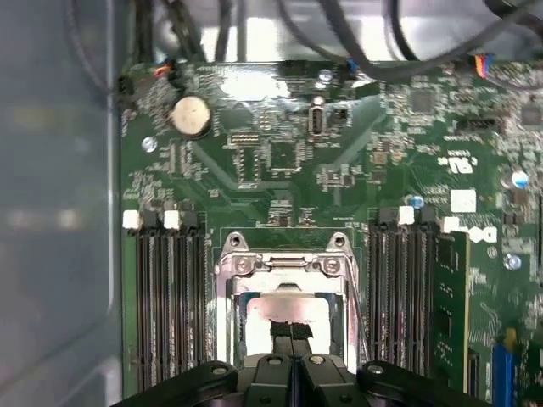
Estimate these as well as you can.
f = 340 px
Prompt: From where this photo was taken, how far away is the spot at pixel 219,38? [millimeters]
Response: 197

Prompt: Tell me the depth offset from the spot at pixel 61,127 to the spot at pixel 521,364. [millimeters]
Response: 26

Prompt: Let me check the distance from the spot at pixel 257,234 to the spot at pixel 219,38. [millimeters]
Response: 117

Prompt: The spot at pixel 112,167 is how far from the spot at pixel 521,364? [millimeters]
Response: 231

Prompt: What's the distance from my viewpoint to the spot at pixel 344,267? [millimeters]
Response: 177

